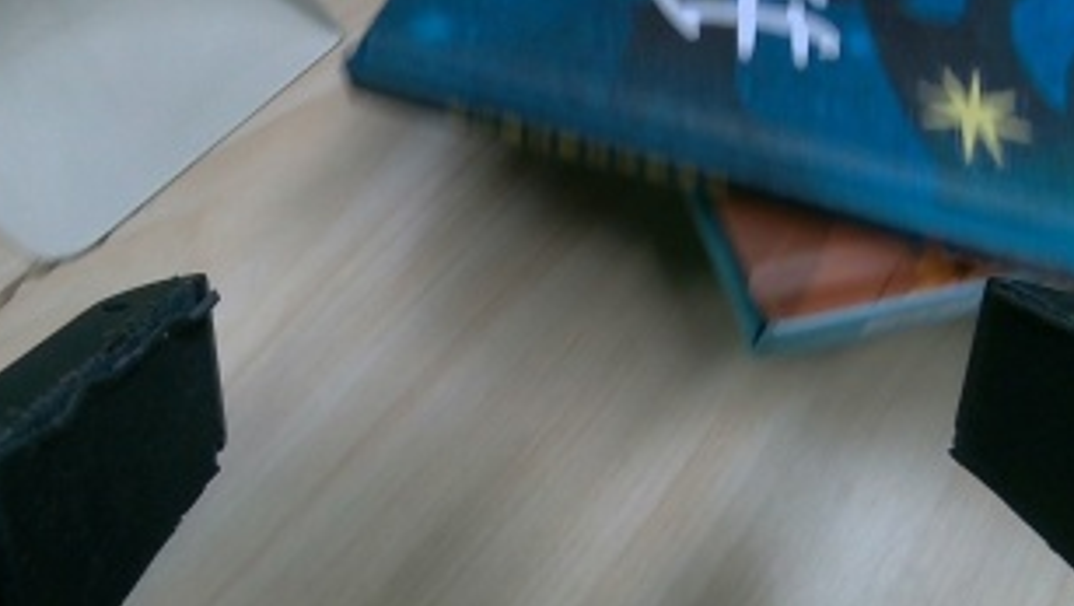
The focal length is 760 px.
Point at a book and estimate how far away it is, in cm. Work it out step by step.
Position in the image: (834, 278)
Endpoints: (818, 345), (849, 219)
Span in the image = √((849 − 818)² + (345 − 219)²) = 130 px
Physical span ≈ 2.1 cm
Distance = focal length × physical span ÷ span in the image = 760 × 2.1 ÷ 130 = 12.3 cm
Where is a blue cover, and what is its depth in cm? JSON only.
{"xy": [914, 26], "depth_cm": 13.4}
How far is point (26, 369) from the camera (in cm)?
6.3
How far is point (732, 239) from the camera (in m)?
0.121
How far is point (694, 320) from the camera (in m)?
0.154
